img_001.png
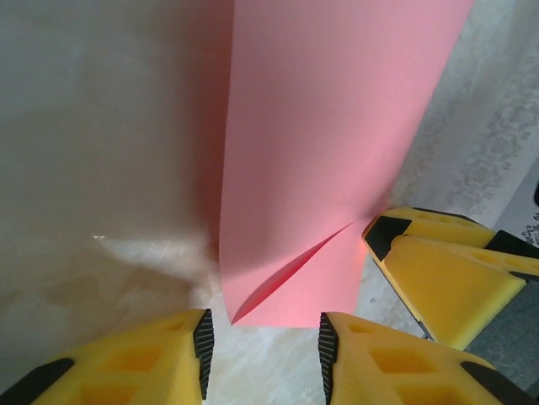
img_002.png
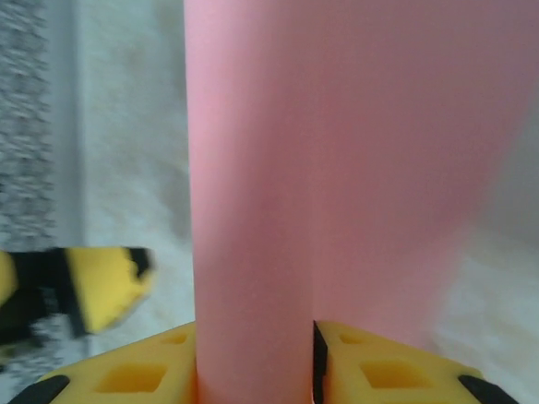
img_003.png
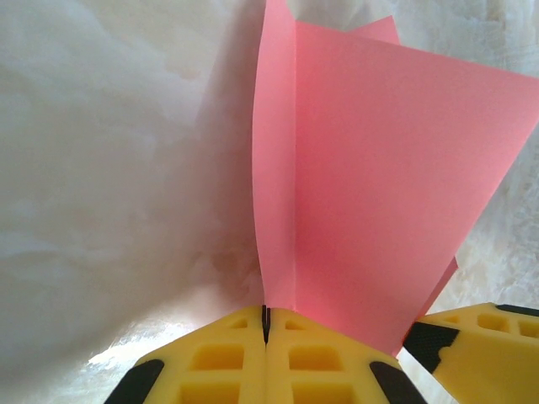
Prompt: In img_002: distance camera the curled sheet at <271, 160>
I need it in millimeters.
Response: Around 59 millimeters.

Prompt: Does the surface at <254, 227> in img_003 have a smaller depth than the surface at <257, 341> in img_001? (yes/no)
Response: Yes.

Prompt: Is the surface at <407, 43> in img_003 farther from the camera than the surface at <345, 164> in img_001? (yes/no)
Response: Yes.

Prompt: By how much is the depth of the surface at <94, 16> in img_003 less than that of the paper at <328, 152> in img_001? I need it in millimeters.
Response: 30 millimeters.

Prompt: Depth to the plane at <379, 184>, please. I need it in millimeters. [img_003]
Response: Around 106 millimeters.

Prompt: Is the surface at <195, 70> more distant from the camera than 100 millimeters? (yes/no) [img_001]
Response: No.

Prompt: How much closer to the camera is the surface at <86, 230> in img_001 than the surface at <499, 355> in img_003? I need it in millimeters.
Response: 52 millimeters.

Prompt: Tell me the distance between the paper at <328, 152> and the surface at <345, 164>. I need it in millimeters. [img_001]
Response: Around 14 millimeters.

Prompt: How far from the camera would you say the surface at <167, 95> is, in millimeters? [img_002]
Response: Around 296 millimeters.

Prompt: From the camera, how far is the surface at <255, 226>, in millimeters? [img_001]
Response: Around 98 millimeters.

